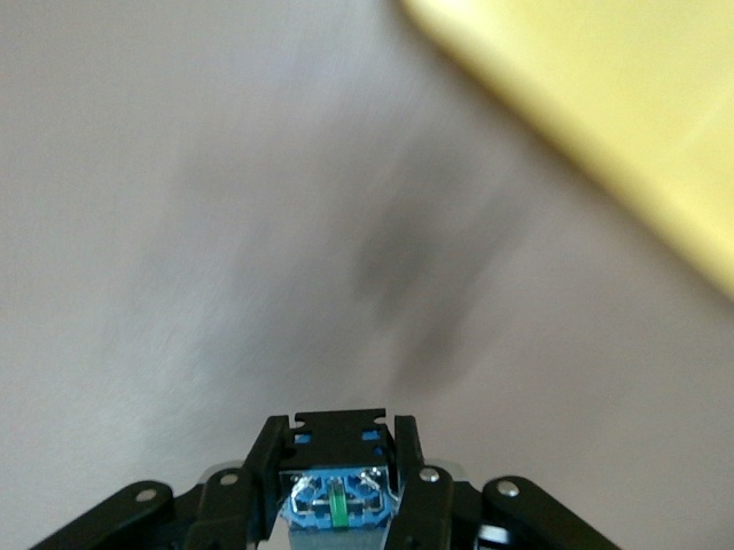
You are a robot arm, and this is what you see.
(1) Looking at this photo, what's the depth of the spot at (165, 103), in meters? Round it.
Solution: Approx. 0.19 m
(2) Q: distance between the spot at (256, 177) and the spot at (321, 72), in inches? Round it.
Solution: Approx. 2 in
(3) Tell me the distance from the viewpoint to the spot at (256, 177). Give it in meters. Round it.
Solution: Approx. 0.20 m
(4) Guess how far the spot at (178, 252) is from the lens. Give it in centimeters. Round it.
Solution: Approx. 21 cm
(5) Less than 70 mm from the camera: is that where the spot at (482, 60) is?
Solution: No
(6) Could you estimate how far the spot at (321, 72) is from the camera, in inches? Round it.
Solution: Approx. 7 in
